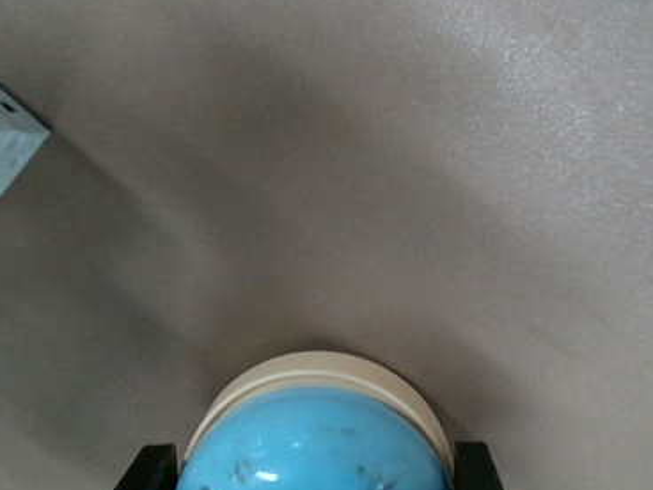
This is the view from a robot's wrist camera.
Depth-wise, pixel (34, 245) exceeds pixel (243, 442) by 2.7 cm.
Pixel (350, 52) appears at a camera distance of 14.3 cm.
Of pixel (220, 434) and pixel (650, 466), the more distant from the viewpoint is pixel (650, 466).
Going straight from pixel (350, 52) to pixel (650, 466) covers 11.9 cm.
From the lens, pixel (123, 162) is about 15.2 cm away.
Pixel (348, 412) has a depth from the camera of 13.4 cm.
